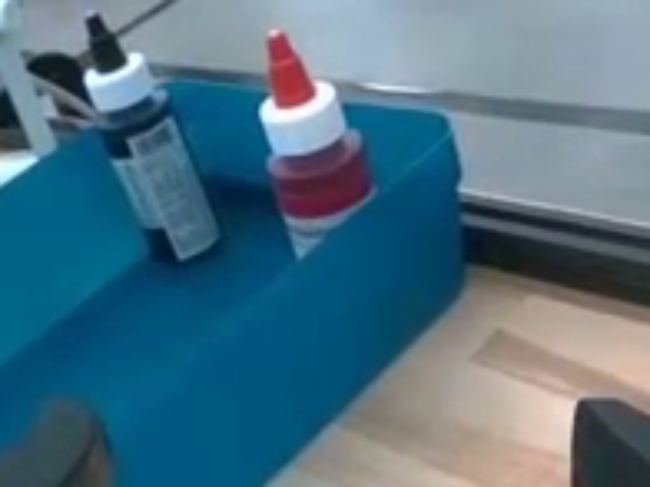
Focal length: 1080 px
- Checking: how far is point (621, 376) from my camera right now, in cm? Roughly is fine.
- It's about 36cm away.
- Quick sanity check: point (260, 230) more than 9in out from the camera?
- Yes
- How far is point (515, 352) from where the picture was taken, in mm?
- Around 385mm.
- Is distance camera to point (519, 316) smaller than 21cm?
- No
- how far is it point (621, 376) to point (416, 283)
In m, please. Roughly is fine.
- It comes to 0.08m.
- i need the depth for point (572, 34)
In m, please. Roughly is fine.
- About 2.62m from the camera.
